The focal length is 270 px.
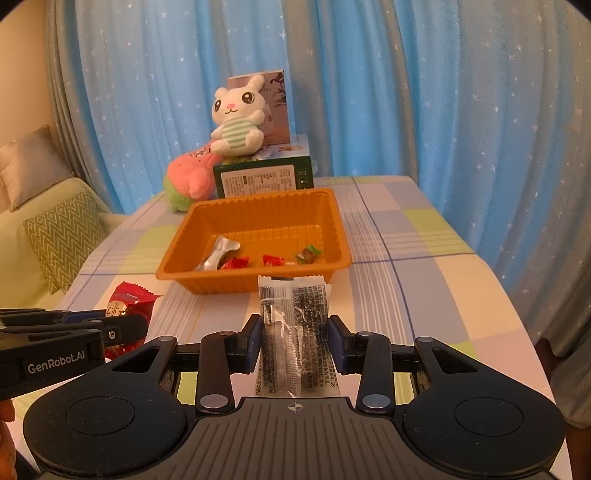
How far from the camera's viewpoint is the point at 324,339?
0.134m

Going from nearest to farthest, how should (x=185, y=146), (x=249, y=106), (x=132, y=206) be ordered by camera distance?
(x=249, y=106) → (x=185, y=146) → (x=132, y=206)

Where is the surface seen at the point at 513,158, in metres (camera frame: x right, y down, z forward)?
(0.660, -0.293, 0.606)

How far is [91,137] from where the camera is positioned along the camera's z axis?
3.451ft

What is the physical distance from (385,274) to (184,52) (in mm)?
934

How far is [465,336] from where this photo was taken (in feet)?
0.950

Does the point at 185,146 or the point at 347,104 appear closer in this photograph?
the point at 347,104

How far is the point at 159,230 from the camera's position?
1.940 feet

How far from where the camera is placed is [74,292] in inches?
16.91

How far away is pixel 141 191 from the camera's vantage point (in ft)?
3.962

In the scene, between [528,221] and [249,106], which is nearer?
[249,106]

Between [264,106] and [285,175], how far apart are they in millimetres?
165

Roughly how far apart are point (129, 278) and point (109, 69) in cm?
111.2

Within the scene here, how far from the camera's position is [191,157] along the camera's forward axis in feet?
2.078

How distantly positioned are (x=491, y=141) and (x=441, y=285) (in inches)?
21.32

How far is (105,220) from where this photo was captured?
1.169m

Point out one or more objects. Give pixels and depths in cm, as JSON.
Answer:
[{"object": "tray", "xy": [255, 206], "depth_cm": 50.6}, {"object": "zigzag cushion", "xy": [61, 240], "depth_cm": 90.6}]

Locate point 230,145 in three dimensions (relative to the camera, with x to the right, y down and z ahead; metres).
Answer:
(-0.134, -0.226, 0.527)
